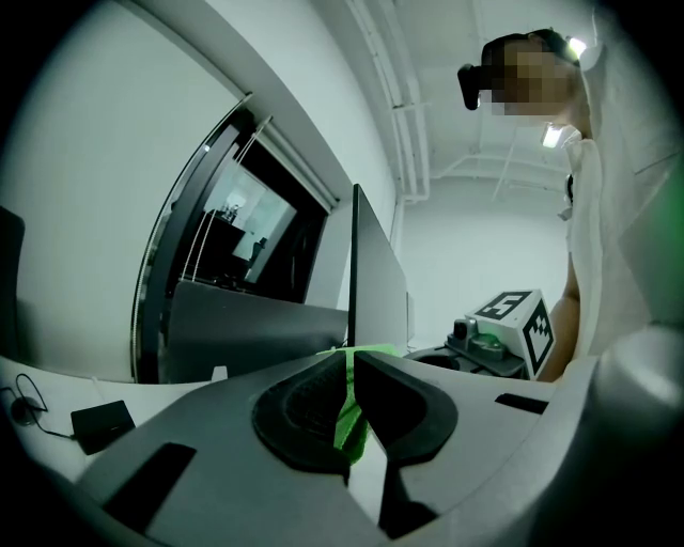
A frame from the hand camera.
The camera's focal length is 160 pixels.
> Depth to the surface at x=448, y=147, please. Answer in inches.
72.5
> Distance from the surface at x=481, y=207 to the surface at x=229, y=319? Answer in inches.
119.8
> Which lies at a shorter distance from the camera: the surface at x=481, y=207 or the surface at x=335, y=211?
surface at x=335, y=211
> Let me know the depth of the surface at x=229, y=329. Answer in inches.
13.5
> I want to know how far the surface at x=335, y=211 is from the surface at x=214, y=186. Answer in inches.
31.5
